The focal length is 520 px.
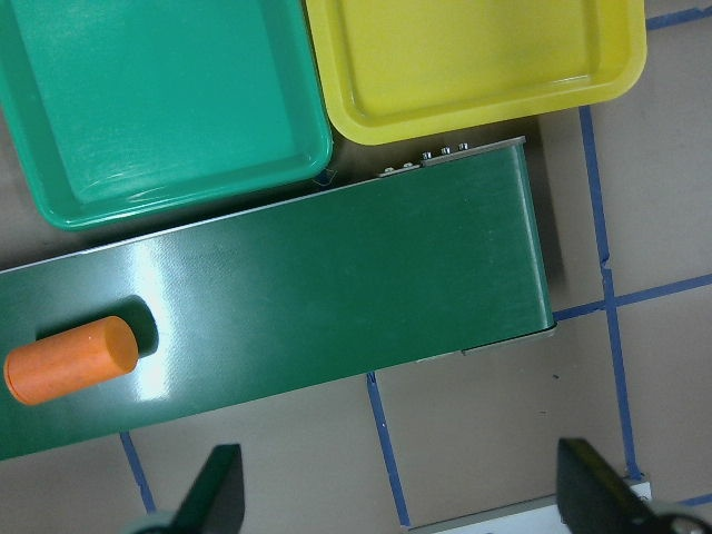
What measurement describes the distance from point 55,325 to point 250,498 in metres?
0.253

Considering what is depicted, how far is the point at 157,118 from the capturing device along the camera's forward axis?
43.8cm

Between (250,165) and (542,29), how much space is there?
0.272 m

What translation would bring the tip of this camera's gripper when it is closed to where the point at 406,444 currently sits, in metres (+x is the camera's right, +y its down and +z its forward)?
(0.036, 0.117, 0.351)

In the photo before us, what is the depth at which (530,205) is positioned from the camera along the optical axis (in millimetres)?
399

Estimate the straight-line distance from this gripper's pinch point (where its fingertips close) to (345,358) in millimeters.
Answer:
255

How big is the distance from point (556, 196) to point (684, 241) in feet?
0.435

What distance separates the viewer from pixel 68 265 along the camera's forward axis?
0.395 metres

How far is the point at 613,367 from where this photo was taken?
1.654ft

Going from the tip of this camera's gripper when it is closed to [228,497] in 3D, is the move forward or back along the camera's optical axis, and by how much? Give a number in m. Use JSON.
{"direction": "back", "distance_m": 0.031}

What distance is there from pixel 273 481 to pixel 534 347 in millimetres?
288

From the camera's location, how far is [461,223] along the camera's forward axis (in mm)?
398

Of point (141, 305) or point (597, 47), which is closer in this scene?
point (141, 305)

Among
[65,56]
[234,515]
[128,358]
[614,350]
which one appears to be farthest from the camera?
[614,350]

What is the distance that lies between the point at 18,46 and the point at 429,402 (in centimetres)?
47.3

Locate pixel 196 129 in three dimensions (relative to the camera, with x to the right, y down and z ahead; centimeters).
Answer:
(-13.8, -11.7, 44.1)

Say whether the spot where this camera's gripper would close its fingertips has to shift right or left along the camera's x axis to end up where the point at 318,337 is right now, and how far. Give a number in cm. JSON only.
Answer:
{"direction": "left", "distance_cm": 4.3}

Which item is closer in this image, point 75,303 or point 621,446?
point 75,303

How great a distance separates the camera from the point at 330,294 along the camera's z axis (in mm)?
404

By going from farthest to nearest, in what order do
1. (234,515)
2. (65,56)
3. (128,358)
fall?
1. (65,56)
2. (128,358)
3. (234,515)

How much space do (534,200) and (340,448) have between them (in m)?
0.299

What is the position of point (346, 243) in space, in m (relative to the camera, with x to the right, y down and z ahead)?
(-0.009, -0.019, 0.398)

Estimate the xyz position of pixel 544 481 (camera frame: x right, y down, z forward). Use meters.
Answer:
(0.190, 0.218, 0.527)

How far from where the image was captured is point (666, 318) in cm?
49.6

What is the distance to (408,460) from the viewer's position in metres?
0.515

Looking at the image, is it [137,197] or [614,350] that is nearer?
[137,197]

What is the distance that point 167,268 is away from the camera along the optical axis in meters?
0.397
